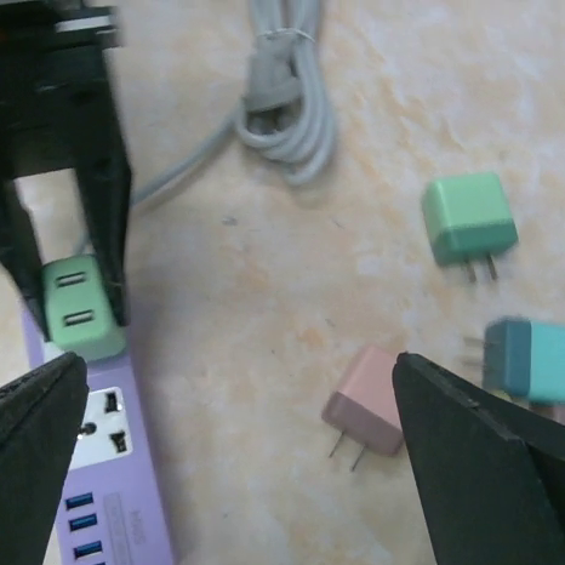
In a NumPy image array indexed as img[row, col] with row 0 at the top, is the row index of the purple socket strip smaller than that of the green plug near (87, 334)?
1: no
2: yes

1

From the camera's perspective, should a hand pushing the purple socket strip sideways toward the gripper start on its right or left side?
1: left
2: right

1

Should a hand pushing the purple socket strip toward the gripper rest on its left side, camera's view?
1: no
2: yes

2

